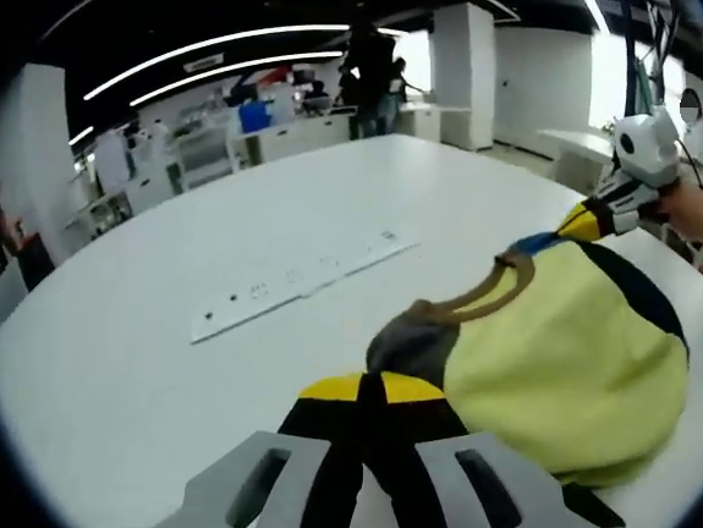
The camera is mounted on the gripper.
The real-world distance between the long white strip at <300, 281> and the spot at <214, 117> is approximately 1.96 m.
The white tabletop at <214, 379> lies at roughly 0.18 m from the camera.
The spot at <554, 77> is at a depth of 2.32 m.
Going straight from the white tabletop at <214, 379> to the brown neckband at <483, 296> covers 0.25 m.
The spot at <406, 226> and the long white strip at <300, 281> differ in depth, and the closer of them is the long white strip at <300, 281>.
